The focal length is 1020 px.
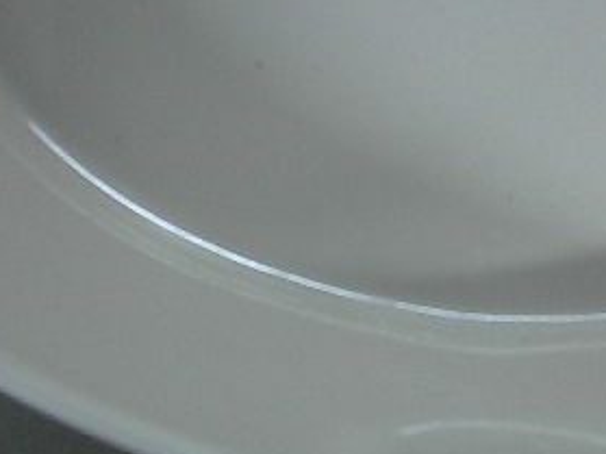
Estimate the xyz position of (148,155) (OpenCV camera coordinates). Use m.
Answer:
(-0.024, -0.011, 0.169)

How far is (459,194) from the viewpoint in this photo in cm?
16.7

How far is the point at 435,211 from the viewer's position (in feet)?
0.549

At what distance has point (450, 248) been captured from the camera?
16.8cm

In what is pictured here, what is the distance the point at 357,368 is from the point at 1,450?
63 mm

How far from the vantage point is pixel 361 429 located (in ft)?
0.499

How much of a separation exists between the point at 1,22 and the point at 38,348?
0.179 feet

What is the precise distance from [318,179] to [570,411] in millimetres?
55

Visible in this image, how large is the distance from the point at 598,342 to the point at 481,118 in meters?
0.042

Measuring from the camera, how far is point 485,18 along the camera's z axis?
0.165 meters

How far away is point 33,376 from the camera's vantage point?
0.461 feet

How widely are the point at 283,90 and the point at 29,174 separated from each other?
42mm

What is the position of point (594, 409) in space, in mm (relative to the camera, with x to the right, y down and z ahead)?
(45, 28, 153)

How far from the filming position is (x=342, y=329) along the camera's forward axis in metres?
0.166

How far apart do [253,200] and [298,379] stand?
0.031 meters

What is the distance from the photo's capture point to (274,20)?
166 mm

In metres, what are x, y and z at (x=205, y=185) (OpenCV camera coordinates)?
(-0.015, -0.006, 0.169)

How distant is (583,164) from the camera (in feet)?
0.544
